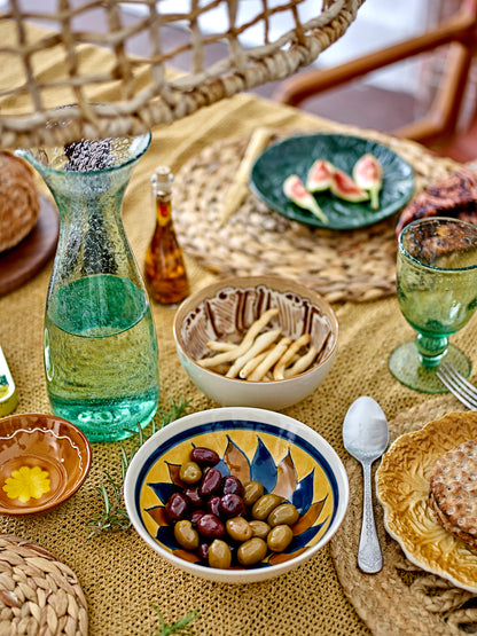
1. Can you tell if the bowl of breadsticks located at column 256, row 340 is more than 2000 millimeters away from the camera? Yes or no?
No
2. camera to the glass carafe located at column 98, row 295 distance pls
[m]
0.898 meters
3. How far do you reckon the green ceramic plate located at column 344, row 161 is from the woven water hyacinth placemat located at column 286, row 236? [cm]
14.6 centimeters
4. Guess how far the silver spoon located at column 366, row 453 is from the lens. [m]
0.918 meters
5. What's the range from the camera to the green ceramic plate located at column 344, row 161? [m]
1.275 meters
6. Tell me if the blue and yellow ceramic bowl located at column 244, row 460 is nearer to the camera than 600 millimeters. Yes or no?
No
